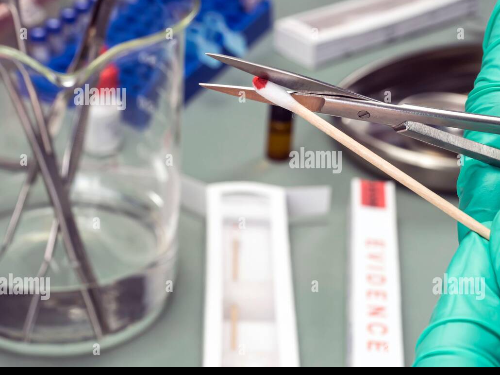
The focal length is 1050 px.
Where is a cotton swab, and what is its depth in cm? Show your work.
Location: (364, 153)
Edges: (254, 79), (489, 236)
Size in pixels = sqrt((489 - 254)^2 + (236 - 79)^2) = 283 px
True size ≈ 8.7 cm
Distance from the camera = focal length * true size / size in pixels = 1050 * 8.7 / 283 = 32.3 cm
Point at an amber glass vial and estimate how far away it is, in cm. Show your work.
Location: (279, 133)
Edges: (278, 160), (280, 107)
Size in pixels = sqrt((280 - 278)^2 + (160 - 107)^2) = 53 px
True size ≈ 2.6 cm
Distance from the camera = focal length * true size / size in pixels = 1050 * 2.6 / 53 = 51.5 cm
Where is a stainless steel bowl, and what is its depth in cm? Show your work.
Location: (415, 89)
Edges: (382, 175), (437, 48)
Size in pixels = sqrt((437 - 382)^2 + (175 - 48)^2) = 138 px
True size ≈ 7.4 cm
Distance from the camera = focal length * true size / size in pixels = 1050 * 7.4 / 138 = 56.3 cm
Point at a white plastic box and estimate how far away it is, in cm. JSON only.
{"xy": [374, 19], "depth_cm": 61.8}
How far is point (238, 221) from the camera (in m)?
0.478
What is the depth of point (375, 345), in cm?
42.5
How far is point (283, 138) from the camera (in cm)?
51.6
